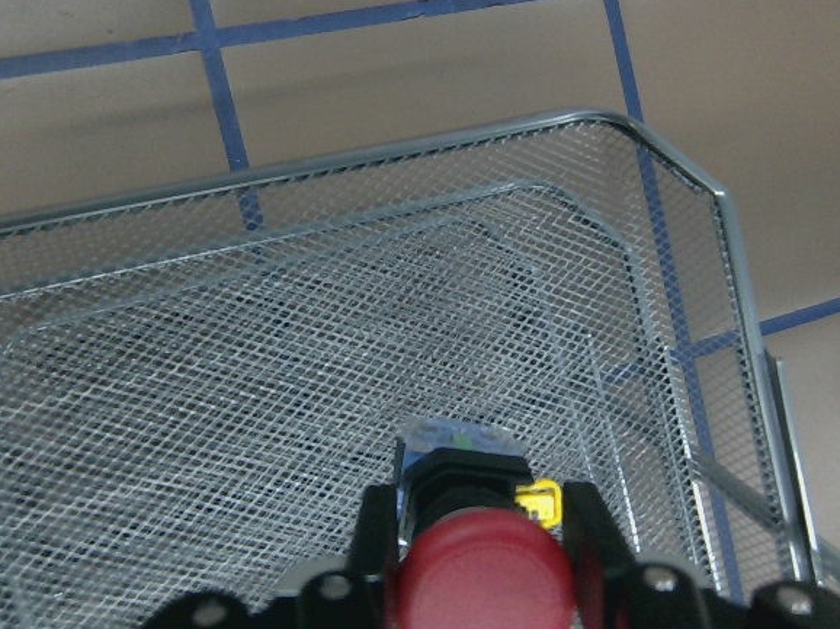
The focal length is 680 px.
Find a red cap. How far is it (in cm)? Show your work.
Location: (486, 570)
Edge pixels: (400, 568), (570, 568)
Size in the image = 570 - 400 = 170 px
Real size: about 3.3 cm
Depth = focal length * real size / size in the image = 680 * 3.3 / 170 = 13.2 cm
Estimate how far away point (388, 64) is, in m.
0.377
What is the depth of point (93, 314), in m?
0.330
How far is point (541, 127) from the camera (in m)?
0.229
